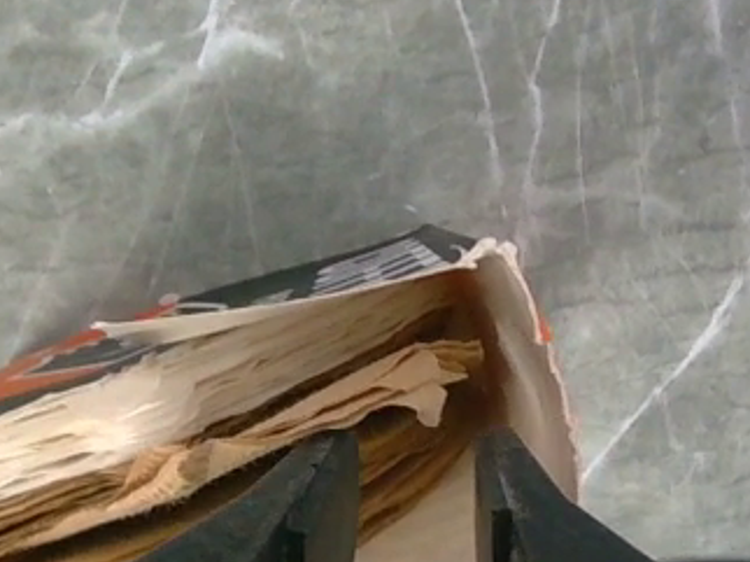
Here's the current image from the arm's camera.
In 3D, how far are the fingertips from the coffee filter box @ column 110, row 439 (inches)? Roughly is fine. 2 inches
